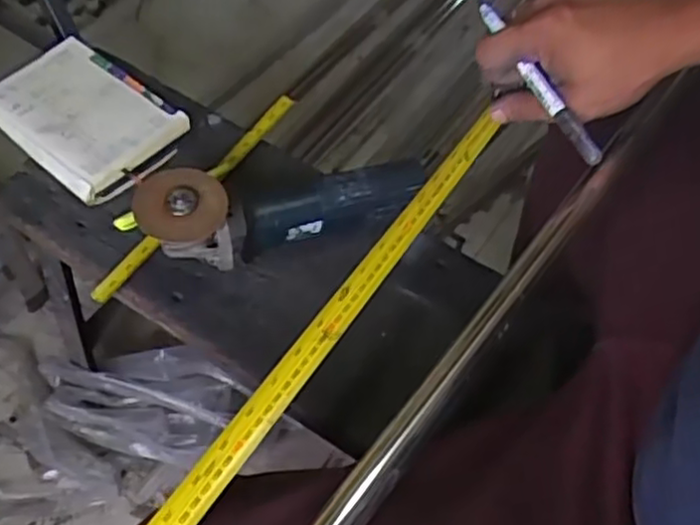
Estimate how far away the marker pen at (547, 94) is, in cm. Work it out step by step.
Opposite edges: (478, 7), (600, 162)
Actual size parallel to the image plane ≈ 13.9 cm
Size in pixels = √((600 − 478)² + (162 − 7)²) = 197 px
Focal length ≈ 700 px
Distance = focal length × actual size / size in pixels = 700 × 13.9 / 197 = 49.4 cm
